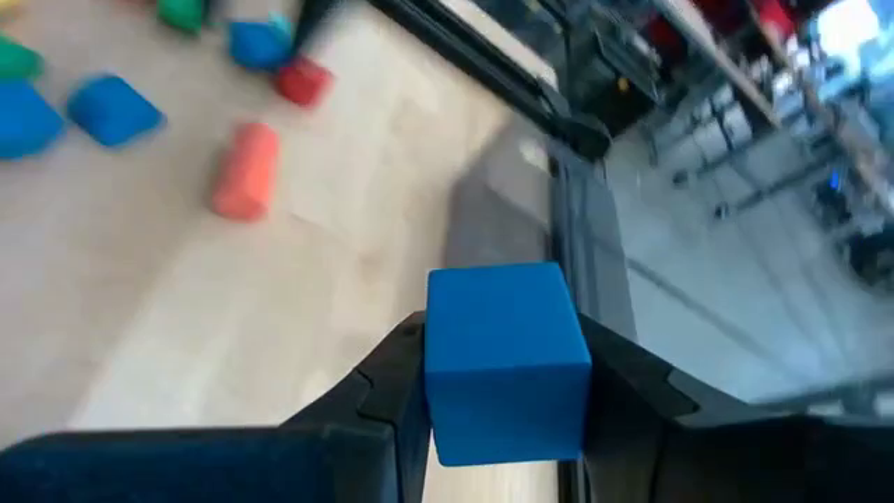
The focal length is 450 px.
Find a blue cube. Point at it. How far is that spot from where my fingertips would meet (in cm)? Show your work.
Where the fingertips would meet: pixel (494, 330), depth ~ 10.9 cm
Blue cube: pixel (507, 355), depth ~ 8.1 cm
Ahead = object depth - fingertip depth = 8.1 - 10.9 = -2.8 cm
Right of the fingertips ~ 0.0 cm
Down from the fingertips ~ 0.0 cm
Distance = sqrt(ahead**2 + right**2 + down**2) = sqrt((-2.8)**2 + 0.0**2 + 0.0**2) = 2.8 cm
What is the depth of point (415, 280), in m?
0.352
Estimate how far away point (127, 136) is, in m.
0.261
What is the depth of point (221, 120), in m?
0.311
